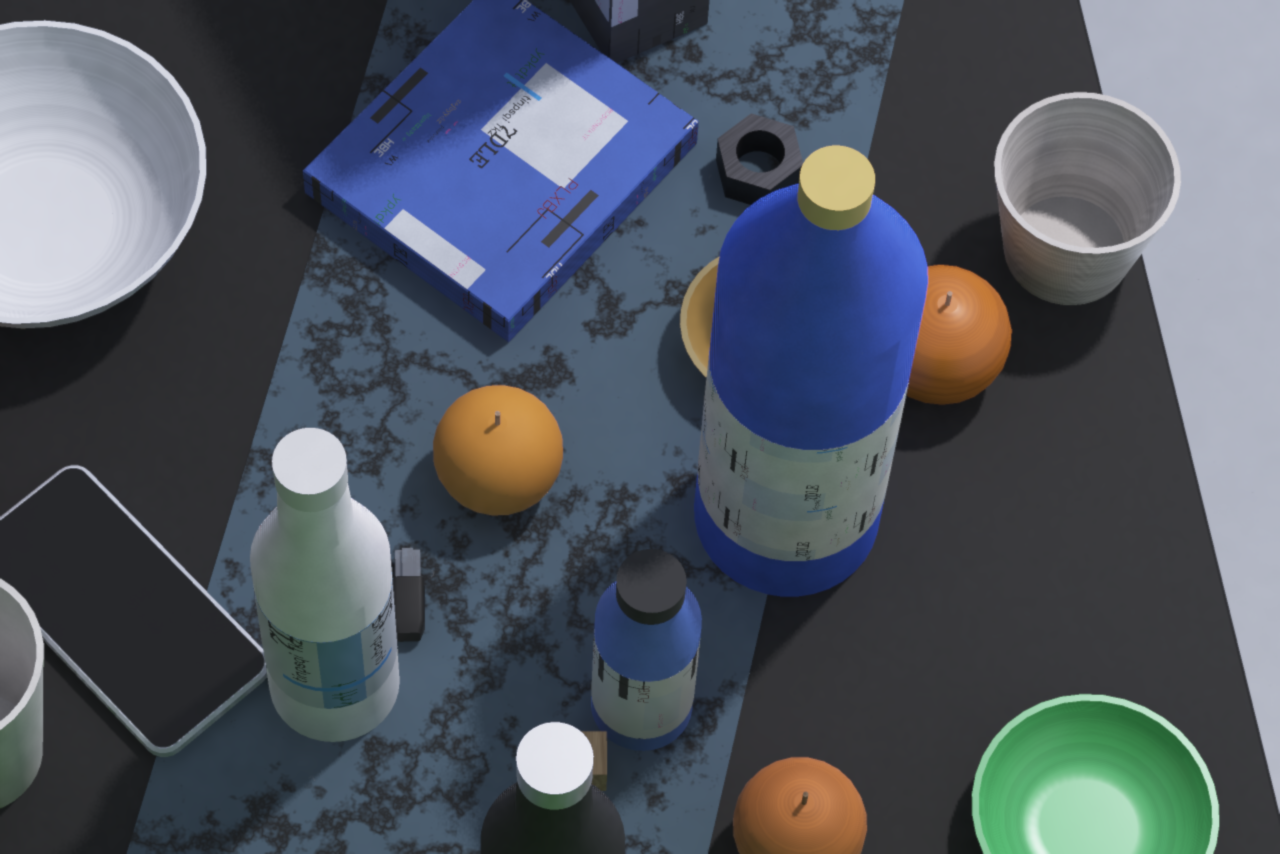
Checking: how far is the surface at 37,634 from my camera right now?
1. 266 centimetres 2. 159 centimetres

2.

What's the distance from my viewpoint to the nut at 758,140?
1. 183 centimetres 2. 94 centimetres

1.

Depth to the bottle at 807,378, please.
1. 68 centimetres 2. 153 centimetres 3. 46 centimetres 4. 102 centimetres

2.

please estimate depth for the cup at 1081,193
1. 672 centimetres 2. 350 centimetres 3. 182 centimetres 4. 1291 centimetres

3.

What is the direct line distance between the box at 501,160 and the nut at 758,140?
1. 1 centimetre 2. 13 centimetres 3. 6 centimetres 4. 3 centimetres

2.

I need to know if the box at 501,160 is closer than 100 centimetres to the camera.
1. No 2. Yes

1.

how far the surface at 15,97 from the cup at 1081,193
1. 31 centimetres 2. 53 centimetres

2.

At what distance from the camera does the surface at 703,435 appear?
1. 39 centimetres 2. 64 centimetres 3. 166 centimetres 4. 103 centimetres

3.

